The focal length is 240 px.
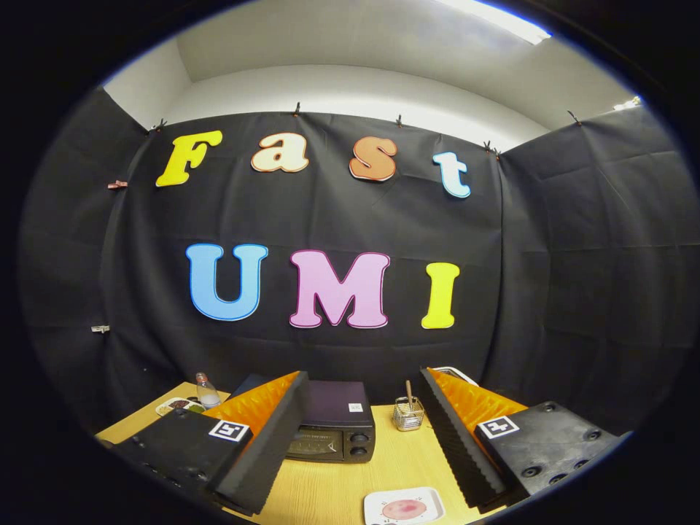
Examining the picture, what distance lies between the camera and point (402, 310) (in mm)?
886

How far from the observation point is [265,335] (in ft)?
2.608

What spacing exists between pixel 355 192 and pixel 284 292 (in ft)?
1.776

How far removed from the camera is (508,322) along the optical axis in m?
0.895

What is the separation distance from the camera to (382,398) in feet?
2.642

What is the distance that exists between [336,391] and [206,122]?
5.075 feet

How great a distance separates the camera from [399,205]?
97.7cm

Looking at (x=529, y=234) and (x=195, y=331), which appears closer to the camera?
(x=195, y=331)

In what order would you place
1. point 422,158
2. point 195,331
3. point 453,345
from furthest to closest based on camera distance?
1. point 422,158
2. point 453,345
3. point 195,331

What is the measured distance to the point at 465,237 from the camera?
0.999 metres

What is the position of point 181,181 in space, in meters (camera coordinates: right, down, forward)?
(-0.792, -0.442, 0.851)

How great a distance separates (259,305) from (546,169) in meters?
1.507

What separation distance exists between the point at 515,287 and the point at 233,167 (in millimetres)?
1431

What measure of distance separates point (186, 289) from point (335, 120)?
44.47 inches

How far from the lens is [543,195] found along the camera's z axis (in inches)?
32.96

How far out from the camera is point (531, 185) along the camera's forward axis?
2.979ft

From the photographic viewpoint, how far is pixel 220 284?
80.2 cm

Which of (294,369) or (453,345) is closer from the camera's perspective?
(294,369)

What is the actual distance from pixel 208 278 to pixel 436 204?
1.020 m

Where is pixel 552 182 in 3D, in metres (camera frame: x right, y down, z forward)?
(0.967, -0.467, 0.783)

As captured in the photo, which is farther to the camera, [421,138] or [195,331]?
[421,138]

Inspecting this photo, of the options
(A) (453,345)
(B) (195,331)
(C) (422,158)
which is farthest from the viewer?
(C) (422,158)

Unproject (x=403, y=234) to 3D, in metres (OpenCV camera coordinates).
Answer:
(0.216, -0.132, 0.950)
